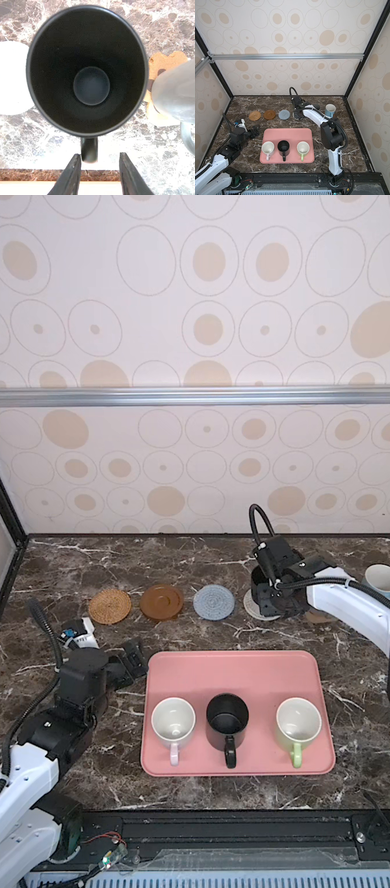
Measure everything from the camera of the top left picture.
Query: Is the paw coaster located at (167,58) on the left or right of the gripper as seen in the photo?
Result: Right.
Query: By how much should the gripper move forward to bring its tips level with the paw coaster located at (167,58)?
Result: About 134 millimeters.
